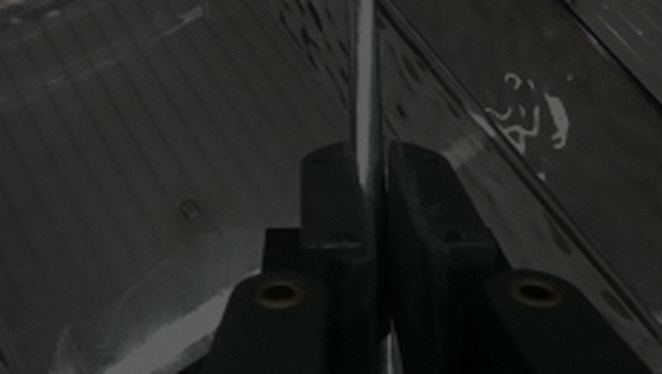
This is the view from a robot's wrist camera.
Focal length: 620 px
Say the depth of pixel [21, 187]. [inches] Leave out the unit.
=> 9.0
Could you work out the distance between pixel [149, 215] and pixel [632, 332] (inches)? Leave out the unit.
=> 6.4
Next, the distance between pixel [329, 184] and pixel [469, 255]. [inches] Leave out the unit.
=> 0.8
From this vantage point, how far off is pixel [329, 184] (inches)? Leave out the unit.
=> 3.3
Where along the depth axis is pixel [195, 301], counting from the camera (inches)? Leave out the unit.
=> 8.6
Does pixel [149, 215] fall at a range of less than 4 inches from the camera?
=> No.
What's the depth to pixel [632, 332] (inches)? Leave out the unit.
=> 6.3
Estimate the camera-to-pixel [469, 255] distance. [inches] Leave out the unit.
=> 2.9
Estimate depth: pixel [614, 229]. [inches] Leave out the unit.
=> 8.8
